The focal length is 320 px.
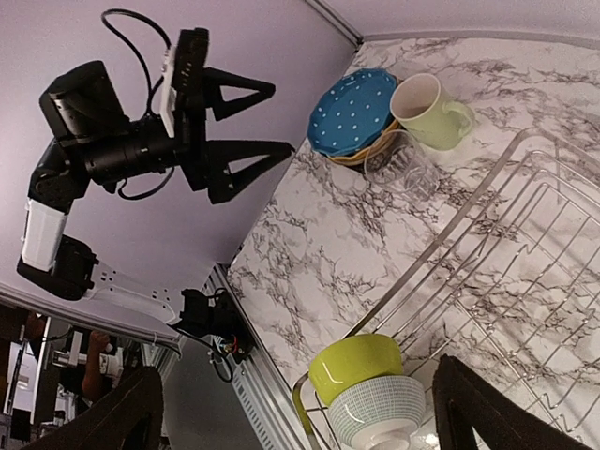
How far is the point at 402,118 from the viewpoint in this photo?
418mm

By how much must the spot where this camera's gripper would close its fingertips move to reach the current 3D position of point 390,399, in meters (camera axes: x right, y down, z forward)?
(0.093, 0.121, 0.179)

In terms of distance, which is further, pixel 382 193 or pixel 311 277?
pixel 311 277

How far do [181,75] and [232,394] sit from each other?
2.027 ft

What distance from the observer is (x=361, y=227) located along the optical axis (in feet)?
1.719

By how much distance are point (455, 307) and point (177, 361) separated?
80.3 centimetres

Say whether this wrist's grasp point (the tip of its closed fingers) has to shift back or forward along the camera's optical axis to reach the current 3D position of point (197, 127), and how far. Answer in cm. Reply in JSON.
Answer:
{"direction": "forward", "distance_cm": 18.7}

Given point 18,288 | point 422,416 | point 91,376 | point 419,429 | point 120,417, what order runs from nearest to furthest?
point 120,417 → point 422,416 → point 419,429 → point 18,288 → point 91,376

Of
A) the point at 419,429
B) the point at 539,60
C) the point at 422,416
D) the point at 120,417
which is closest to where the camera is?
the point at 120,417

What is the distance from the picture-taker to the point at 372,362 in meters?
0.306

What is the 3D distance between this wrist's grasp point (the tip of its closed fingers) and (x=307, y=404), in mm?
441

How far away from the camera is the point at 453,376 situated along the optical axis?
0.081 meters

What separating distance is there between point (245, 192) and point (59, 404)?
3853 mm

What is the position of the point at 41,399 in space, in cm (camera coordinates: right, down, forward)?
(-75.3, 53.2, 66.4)

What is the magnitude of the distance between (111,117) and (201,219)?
0.564 meters

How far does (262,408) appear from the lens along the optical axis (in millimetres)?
533

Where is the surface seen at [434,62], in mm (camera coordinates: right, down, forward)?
(265, -300, 515)

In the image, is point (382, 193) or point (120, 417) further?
point (382, 193)

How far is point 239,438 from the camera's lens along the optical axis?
1.779 feet

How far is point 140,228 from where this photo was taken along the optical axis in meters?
0.751

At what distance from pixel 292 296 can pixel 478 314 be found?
345 millimetres

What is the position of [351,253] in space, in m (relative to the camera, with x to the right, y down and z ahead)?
(0.095, 0.050, 0.519)

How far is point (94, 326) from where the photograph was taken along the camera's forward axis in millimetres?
764

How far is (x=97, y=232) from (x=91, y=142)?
0.521 m

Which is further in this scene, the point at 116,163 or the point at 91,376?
the point at 91,376

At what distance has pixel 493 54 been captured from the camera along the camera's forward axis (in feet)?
1.363

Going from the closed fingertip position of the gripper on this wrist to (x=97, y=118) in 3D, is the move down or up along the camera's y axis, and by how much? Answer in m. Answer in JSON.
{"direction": "up", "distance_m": 0.146}
